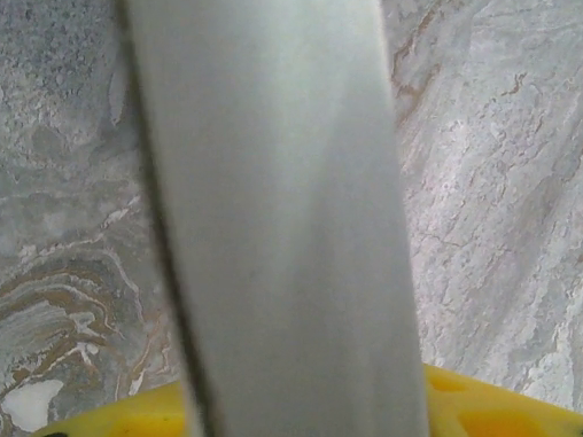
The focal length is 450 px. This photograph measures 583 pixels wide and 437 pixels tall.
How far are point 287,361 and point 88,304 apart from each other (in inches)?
5.45

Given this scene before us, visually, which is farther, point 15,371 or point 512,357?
point 512,357

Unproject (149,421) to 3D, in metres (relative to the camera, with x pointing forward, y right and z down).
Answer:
(0.072, -0.022, 0.032)

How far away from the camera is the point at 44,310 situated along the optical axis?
0.170m

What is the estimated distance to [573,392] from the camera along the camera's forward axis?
0.212 metres

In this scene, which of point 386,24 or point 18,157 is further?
point 386,24

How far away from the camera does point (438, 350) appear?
199 mm

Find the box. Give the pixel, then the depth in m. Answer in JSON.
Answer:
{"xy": [274, 208], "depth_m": 0.057}

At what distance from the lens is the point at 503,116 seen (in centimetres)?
19.8

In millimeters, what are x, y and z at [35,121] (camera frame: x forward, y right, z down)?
(166, -93, -35)

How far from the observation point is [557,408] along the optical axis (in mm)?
67

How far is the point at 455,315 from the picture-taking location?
0.653ft

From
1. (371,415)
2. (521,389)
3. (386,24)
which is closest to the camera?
(371,415)

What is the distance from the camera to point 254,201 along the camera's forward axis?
0.057 metres

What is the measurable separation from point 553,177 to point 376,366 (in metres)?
0.186

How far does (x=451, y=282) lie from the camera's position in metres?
0.198

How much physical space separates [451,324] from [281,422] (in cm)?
16.0

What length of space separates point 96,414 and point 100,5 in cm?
15.1
